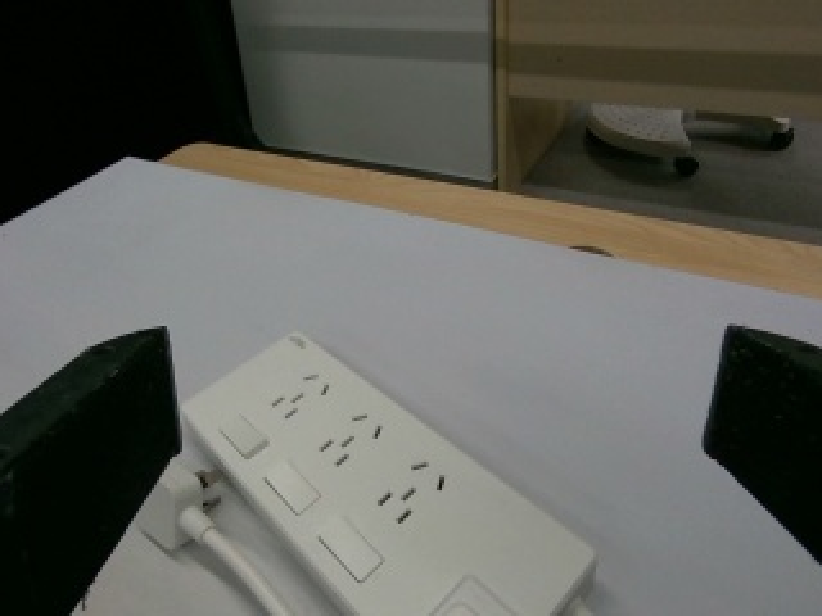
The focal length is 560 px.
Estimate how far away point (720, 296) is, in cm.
36.6
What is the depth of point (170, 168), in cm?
64.0
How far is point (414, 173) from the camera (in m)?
1.698
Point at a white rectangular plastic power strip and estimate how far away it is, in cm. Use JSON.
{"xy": [419, 540], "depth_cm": 23.7}
